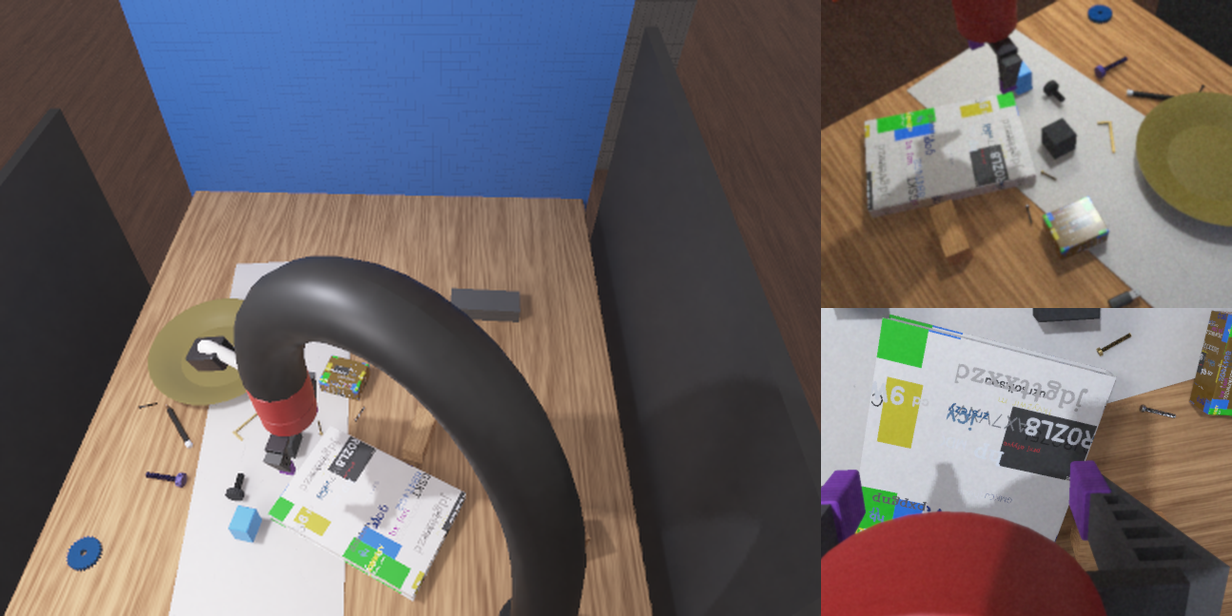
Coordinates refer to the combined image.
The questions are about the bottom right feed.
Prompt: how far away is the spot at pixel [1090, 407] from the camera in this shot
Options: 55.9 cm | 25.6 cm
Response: 25.6 cm

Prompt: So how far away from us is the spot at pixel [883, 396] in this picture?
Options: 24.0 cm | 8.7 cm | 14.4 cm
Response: 24.0 cm

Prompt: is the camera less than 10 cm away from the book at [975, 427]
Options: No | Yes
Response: No

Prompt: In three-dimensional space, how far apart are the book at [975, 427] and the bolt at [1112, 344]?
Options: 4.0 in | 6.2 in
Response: 4.0 in

